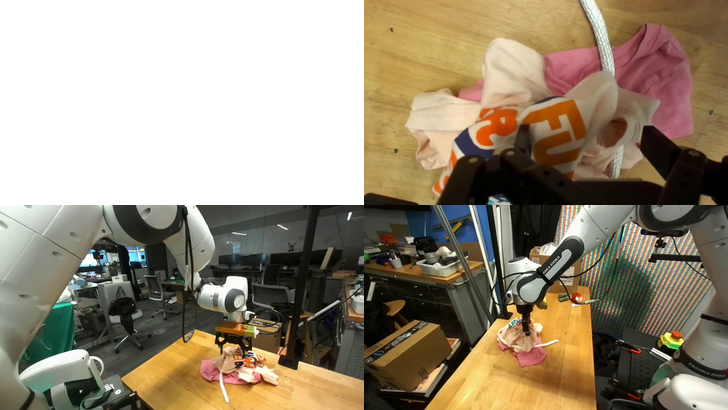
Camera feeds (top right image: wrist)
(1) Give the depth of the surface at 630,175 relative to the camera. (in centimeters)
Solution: 27.7 centimeters
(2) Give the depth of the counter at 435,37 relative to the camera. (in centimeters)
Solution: 23.3 centimeters
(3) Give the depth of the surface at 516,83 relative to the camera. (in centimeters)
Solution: 19.4 centimeters
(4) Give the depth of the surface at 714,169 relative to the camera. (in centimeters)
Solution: 11.0 centimeters
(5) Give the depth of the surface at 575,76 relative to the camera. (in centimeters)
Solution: 23.8 centimeters
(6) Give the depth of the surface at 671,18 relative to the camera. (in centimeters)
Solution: 23.2 centimeters
